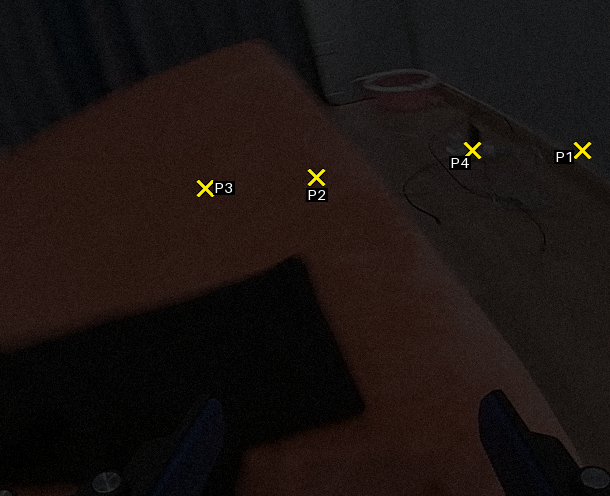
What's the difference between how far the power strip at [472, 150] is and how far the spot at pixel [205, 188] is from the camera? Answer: Around 35.4 inches
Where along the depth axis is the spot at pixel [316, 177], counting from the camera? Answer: Around 15.0 inches
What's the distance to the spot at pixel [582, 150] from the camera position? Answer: Around 39.5 inches
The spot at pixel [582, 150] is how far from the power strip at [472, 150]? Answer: Around 15.7 inches
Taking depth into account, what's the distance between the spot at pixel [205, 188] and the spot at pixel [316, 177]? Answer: Around 4.8 inches
